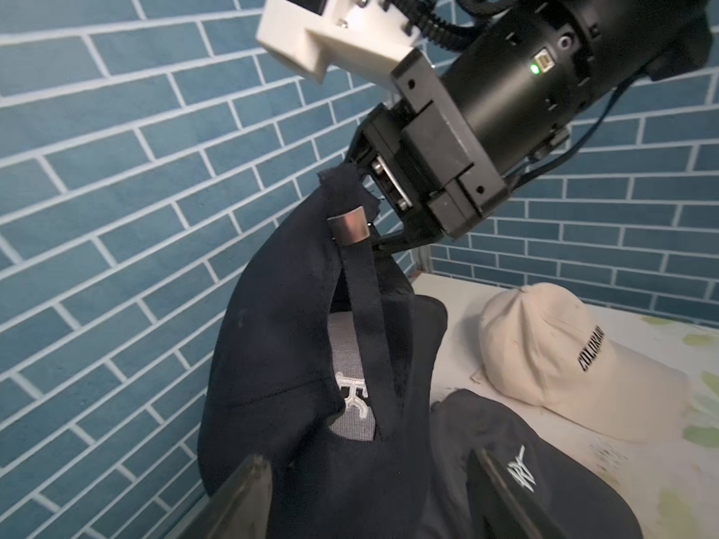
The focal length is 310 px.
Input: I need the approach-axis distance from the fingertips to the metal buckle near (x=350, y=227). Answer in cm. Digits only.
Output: 8.1
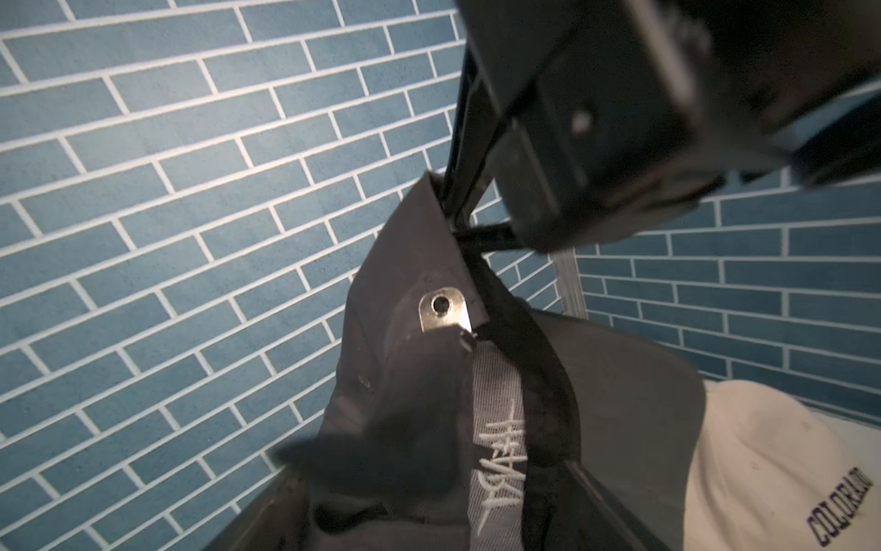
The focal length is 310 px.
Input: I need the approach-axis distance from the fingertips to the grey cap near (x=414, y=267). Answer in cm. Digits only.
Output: 4.3
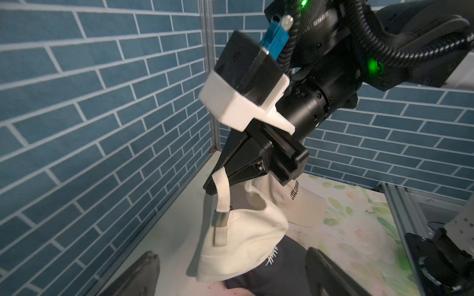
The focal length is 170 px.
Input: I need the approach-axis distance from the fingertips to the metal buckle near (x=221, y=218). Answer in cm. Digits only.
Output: 6.8
